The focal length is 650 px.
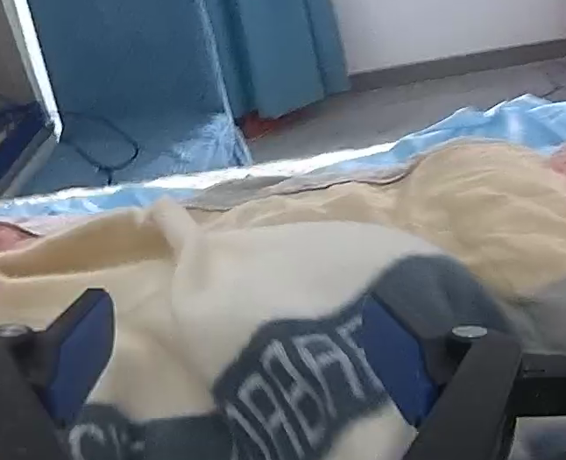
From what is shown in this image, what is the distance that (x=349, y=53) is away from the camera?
2.200 m

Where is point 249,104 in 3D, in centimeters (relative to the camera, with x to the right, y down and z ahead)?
(-10.8, -40.5, 208.0)

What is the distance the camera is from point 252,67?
1980 millimetres

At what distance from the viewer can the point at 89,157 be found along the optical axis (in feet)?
4.197

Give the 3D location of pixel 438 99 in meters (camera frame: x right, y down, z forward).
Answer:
(0.521, -0.425, 2.097)

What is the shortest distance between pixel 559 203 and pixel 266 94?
1613mm

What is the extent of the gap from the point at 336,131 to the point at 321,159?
4.656 ft

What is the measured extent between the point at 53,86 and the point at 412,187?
1.037 metres

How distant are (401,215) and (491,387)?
479 millimetres

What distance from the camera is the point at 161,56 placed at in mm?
1308

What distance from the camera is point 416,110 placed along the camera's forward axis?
2.044 metres

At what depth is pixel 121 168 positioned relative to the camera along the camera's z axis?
1.211 m

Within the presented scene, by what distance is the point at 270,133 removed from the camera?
2.134 metres

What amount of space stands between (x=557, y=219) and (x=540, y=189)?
0.157ft

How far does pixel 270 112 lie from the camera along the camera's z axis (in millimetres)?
2040

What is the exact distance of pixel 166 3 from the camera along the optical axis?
1.255 metres

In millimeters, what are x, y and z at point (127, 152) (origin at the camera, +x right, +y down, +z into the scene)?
(-308, -152, 1259)
